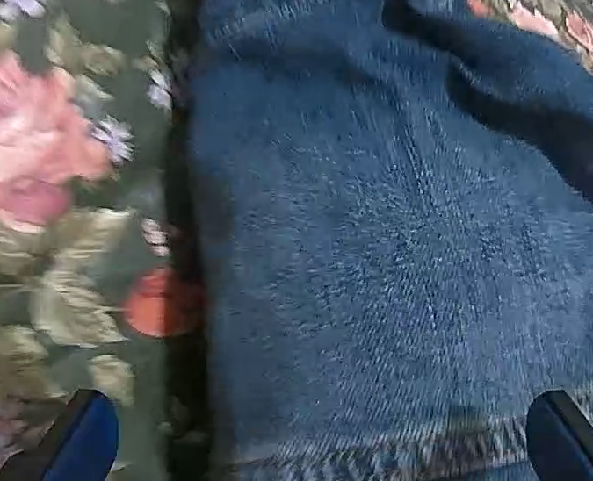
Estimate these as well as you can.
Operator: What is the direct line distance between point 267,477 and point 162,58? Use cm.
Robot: approximately 15.1 centimetres
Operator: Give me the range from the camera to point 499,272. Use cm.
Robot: approximately 13.9 centimetres
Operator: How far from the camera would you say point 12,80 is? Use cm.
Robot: approximately 15.6 centimetres
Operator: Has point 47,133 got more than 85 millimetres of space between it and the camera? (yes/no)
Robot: yes
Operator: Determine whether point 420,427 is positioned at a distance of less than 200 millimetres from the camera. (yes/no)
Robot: yes
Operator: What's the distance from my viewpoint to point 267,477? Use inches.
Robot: approximately 4.9 inches
